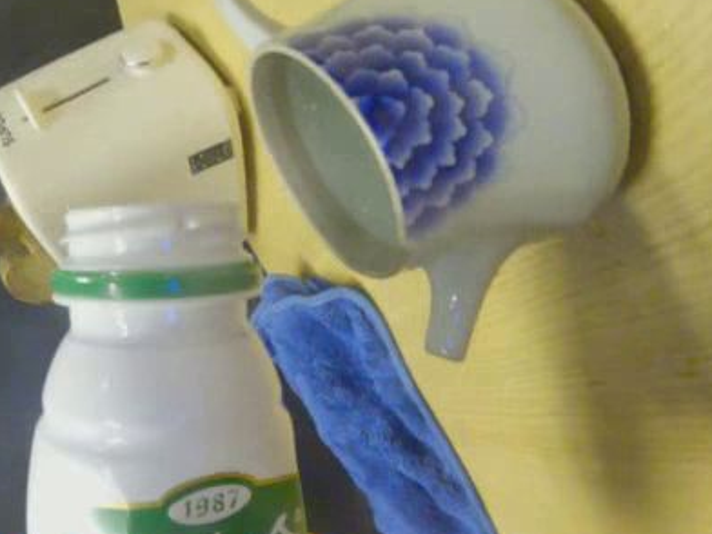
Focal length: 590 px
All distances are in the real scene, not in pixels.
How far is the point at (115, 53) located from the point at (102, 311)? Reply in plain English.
33.3 cm or so.
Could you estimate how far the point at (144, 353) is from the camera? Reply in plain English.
8.6 cm.
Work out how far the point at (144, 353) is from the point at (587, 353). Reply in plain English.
Straight line: 17.2 cm.
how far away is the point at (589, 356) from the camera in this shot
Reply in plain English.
About 20.6 cm.
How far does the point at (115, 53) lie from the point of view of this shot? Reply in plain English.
It's 34.4 cm away.
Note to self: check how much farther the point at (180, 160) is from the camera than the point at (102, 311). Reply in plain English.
Looks like 24.9 cm.
